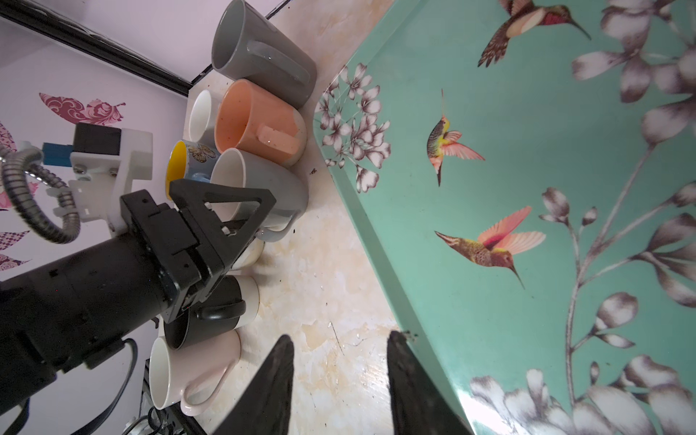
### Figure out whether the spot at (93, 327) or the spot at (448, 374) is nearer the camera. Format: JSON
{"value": "spot at (93, 327)"}

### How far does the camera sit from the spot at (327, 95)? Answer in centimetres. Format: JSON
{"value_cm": 30.7}

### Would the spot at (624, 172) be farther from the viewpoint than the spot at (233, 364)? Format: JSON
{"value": false}

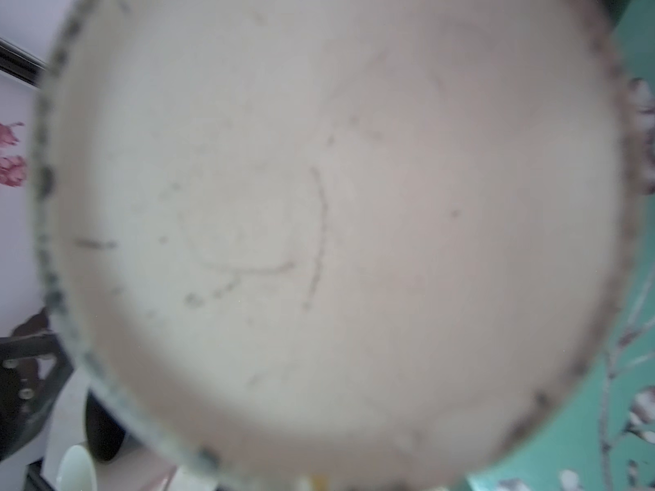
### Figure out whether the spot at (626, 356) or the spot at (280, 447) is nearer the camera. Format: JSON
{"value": "spot at (280, 447)"}

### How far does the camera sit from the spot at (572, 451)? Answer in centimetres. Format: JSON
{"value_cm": 18.9}

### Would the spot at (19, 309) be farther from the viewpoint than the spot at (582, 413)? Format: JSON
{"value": true}

